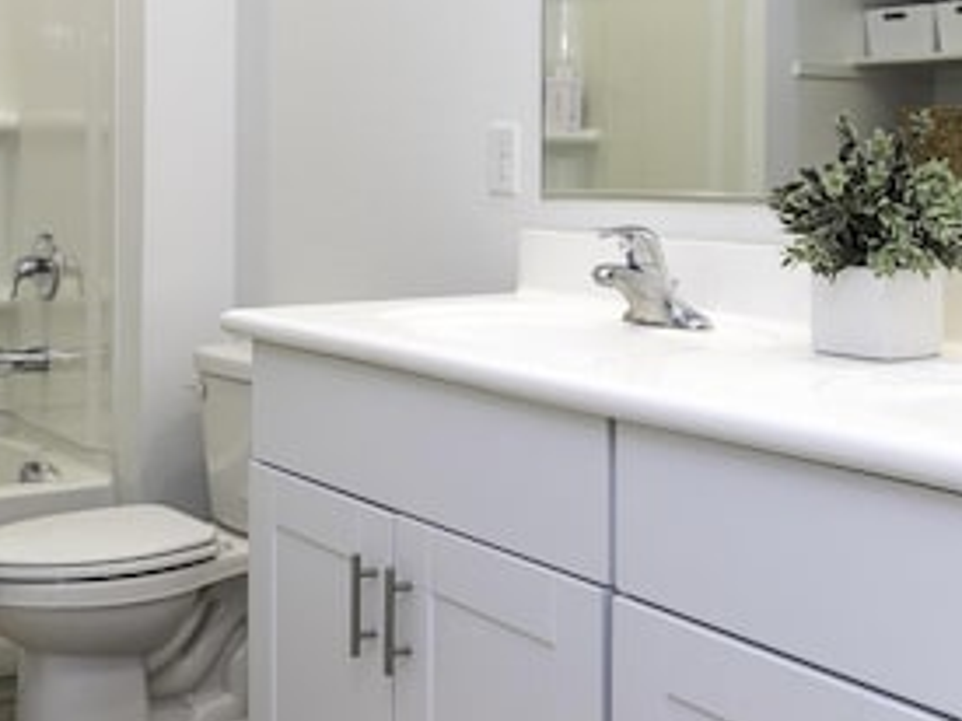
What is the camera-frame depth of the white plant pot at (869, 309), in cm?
155.6
